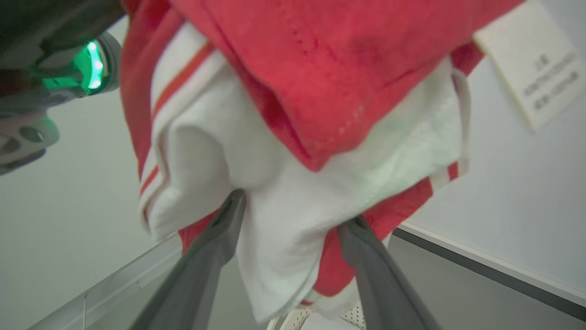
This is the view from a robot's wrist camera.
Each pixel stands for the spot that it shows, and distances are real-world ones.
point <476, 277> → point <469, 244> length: 8cm
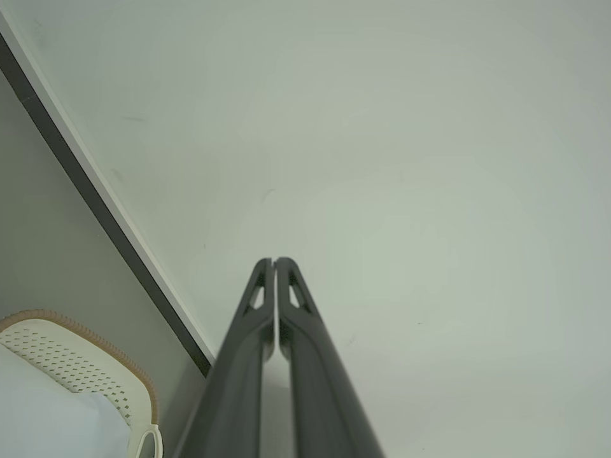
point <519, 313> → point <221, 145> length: 70cm
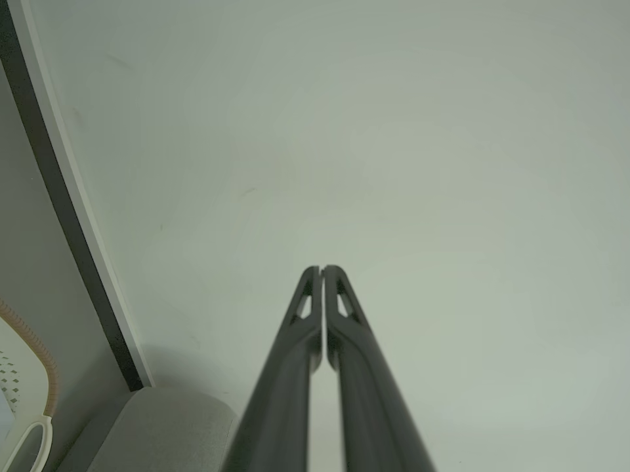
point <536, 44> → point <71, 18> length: 63cm
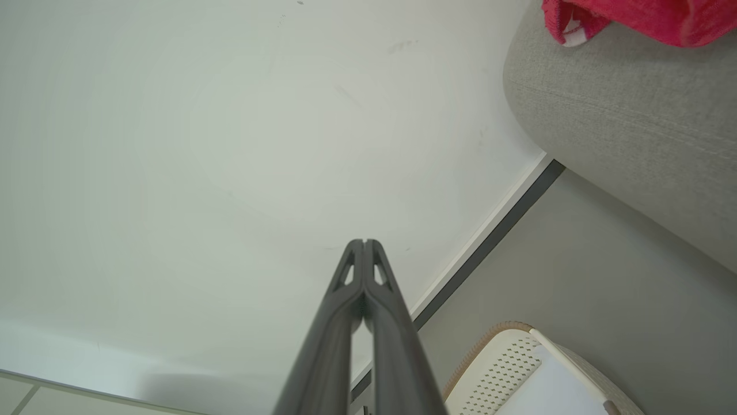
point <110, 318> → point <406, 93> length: 78cm
